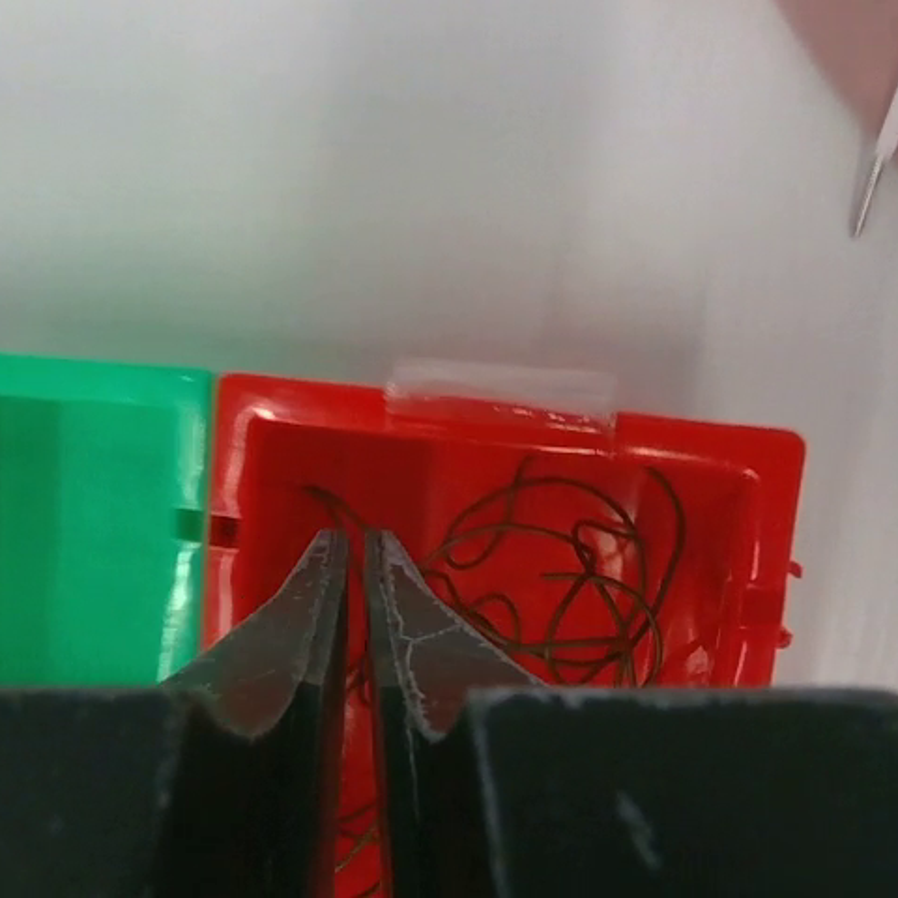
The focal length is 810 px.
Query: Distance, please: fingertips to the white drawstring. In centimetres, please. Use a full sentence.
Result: From the end effector fingertips to the white drawstring it is 16.7 cm.
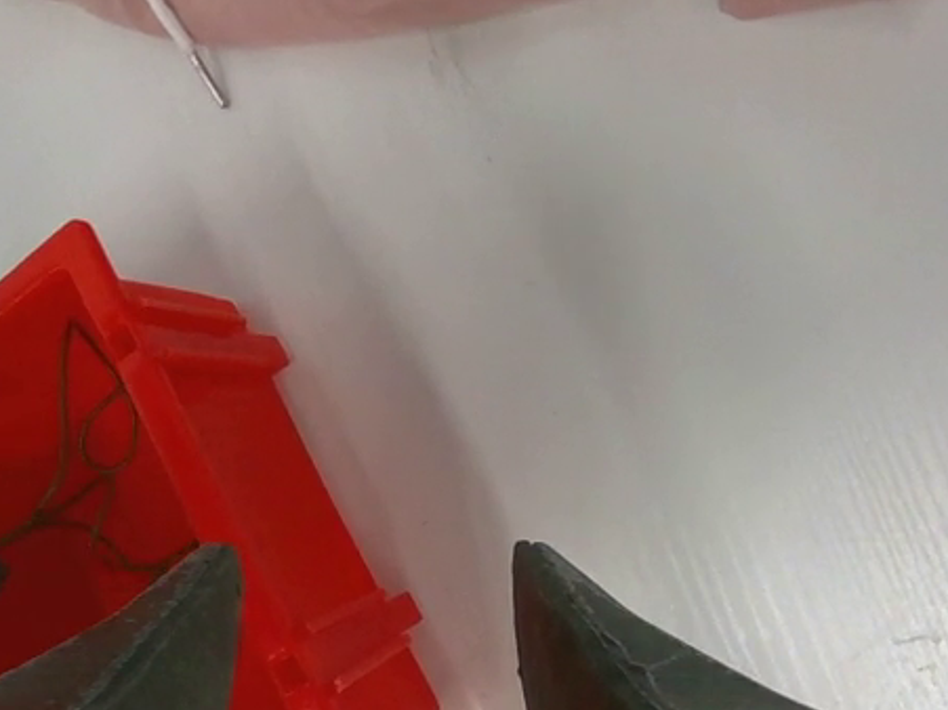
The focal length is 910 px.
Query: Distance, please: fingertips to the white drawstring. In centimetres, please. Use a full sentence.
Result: From the end effector fingertips to the white drawstring it is 21.1 cm.
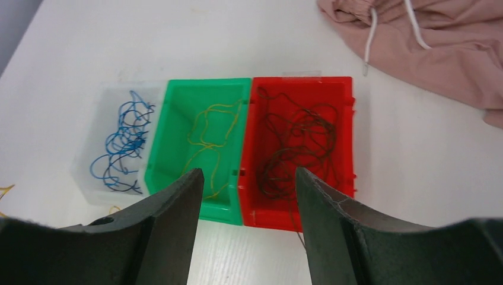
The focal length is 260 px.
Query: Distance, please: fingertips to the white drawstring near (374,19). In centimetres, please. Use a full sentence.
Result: From the end effector fingertips to the white drawstring near (374,19) it is 32.6 cm.
